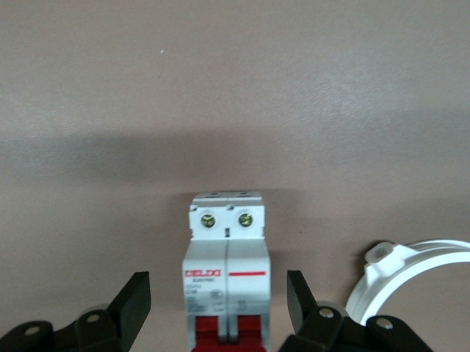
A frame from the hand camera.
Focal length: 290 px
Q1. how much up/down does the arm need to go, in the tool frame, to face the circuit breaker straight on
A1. 0.028 m up

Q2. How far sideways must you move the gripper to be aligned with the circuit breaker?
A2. 0.006 m right

